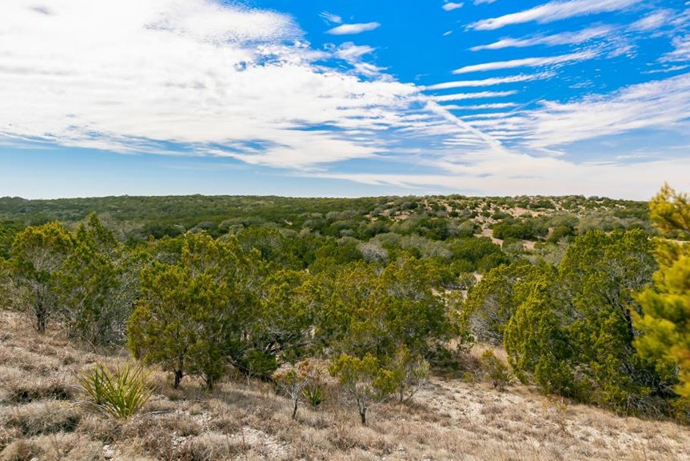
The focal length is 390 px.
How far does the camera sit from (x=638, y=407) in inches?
447

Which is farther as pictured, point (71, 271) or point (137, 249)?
point (137, 249)

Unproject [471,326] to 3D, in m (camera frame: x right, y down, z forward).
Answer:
(5.81, 4.38, 18.34)

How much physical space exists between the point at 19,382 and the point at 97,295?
5567mm

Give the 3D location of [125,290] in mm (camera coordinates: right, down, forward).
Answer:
(-7271, 1950, 12843)

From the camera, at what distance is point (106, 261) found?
42.1ft

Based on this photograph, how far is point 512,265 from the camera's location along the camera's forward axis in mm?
17992

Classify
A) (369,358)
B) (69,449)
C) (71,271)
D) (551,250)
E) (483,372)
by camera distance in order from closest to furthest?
(69,449) < (369,358) < (71,271) < (483,372) < (551,250)

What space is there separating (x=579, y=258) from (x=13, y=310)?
19.7m

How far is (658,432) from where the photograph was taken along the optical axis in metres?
10.0

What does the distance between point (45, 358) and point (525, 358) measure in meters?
13.2

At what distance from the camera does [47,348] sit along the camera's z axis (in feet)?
30.9

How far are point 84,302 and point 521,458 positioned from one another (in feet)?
39.3

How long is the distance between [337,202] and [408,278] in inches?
2312

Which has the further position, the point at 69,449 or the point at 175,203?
the point at 175,203

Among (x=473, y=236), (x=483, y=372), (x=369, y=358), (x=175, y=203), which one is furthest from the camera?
(x=175, y=203)

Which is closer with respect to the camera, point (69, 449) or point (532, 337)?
point (69, 449)

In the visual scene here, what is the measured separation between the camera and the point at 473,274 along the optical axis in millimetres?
27289

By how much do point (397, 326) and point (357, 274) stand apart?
382cm

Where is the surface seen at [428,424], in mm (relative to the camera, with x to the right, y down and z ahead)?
(2044, 4777, 9962)

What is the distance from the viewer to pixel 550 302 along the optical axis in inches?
527

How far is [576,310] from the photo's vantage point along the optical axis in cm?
1312

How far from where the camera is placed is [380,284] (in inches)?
615
